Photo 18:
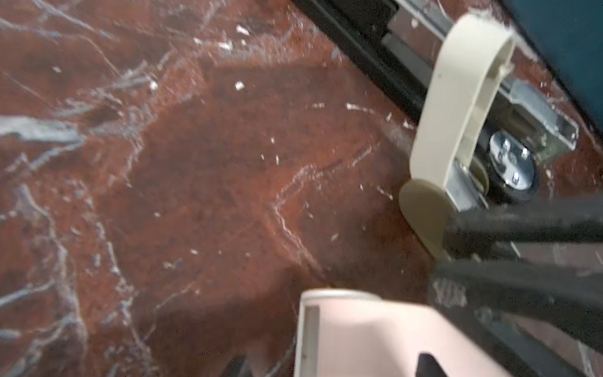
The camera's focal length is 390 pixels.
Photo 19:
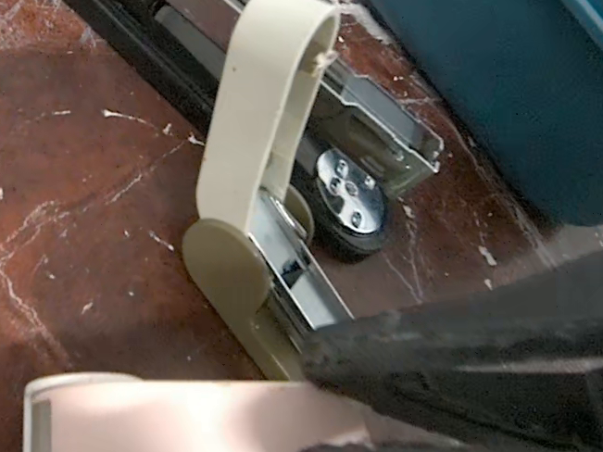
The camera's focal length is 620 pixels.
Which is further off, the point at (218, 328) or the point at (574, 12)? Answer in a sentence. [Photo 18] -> The point at (574, 12) is the farther one.
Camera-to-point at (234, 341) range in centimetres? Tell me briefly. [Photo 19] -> 17.9 centimeters or so.
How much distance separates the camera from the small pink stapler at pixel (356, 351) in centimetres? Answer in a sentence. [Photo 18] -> The camera is 10.8 centimeters from the small pink stapler at pixel (356, 351).
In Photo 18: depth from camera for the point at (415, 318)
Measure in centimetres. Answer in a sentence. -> That's 11.4 centimeters.
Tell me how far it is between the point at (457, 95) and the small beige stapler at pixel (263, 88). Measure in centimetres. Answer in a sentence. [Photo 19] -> They're about 17.0 centimeters apart.
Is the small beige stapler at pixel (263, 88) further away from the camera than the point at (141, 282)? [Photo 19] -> no
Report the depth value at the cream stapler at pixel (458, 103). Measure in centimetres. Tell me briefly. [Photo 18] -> 11.7 centimeters or so.
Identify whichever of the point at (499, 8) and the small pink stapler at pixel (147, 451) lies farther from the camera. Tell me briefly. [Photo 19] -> Farther: the point at (499, 8)
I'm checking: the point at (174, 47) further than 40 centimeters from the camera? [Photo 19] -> no
